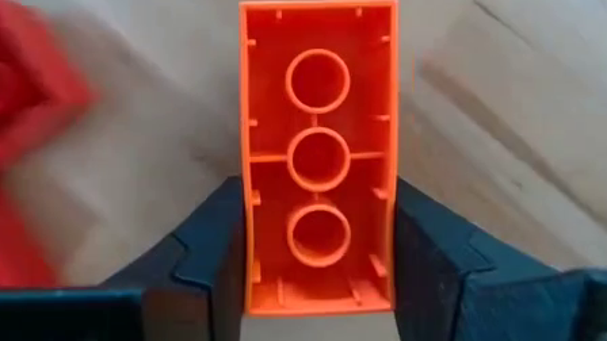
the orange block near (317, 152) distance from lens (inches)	4
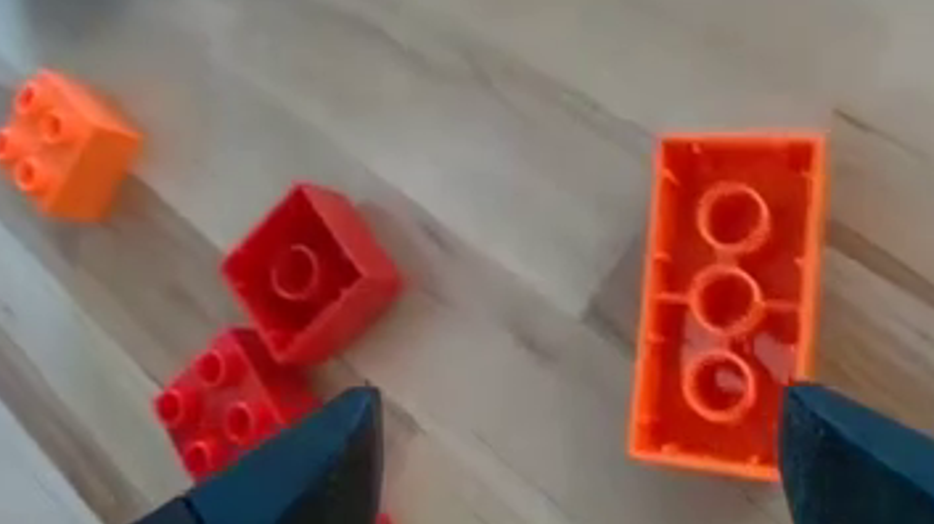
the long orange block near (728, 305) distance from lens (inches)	7
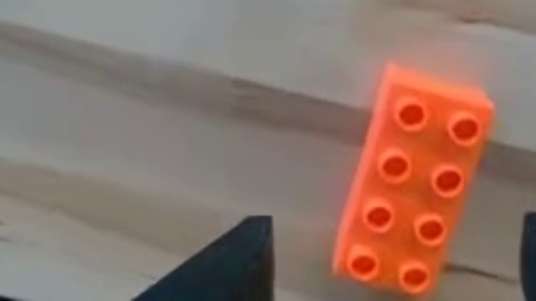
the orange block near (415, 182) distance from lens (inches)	8
